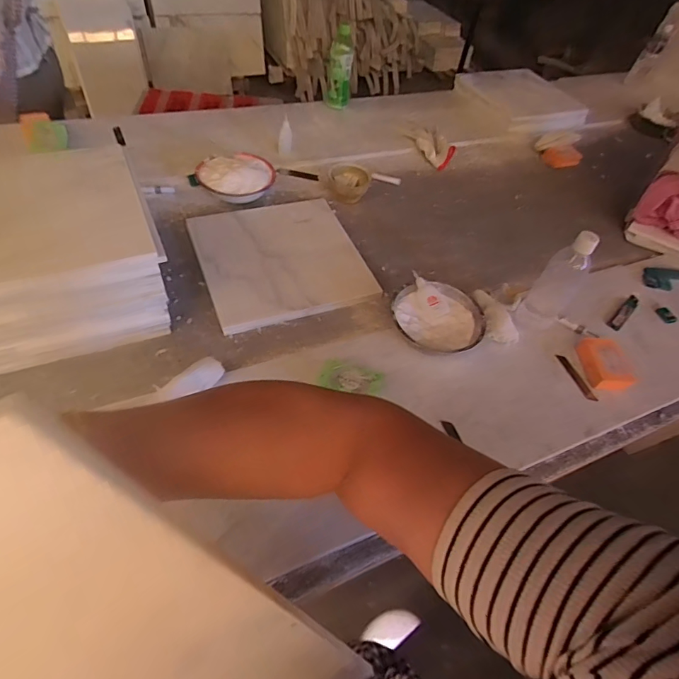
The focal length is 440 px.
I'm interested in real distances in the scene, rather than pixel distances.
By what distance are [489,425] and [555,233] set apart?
75.7cm

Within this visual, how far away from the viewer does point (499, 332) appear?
0.793 meters

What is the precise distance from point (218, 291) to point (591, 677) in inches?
29.15

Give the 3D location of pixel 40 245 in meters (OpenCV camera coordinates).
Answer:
(-0.431, -0.136, 0.640)

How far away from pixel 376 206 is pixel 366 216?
0.058 meters

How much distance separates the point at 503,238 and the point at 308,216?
25.24 inches

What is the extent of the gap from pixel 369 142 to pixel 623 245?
78.6 cm

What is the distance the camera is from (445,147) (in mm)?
1186

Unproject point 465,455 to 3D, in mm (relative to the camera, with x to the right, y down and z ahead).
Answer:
(80, 74, 284)

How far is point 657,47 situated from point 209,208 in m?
1.807

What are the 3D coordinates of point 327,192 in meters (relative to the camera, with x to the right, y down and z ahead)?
(-0.027, -0.346, 1.041)

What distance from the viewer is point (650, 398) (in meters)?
0.839

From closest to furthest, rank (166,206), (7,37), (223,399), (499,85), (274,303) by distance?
1. (223,399)
2. (274,303)
3. (166,206)
4. (7,37)
5. (499,85)

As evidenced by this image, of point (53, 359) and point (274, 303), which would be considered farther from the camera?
point (274, 303)

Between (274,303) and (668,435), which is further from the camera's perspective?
(668,435)

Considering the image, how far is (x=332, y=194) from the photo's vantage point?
3.412 feet

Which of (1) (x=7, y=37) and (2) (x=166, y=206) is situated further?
(1) (x=7, y=37)

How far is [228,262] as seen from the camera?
84.0 centimetres

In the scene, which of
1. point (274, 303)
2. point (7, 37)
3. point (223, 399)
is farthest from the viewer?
point (7, 37)

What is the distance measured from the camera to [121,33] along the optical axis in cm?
220.8

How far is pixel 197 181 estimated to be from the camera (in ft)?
3.109

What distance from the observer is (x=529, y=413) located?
0.736m

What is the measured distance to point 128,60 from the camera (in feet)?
7.538
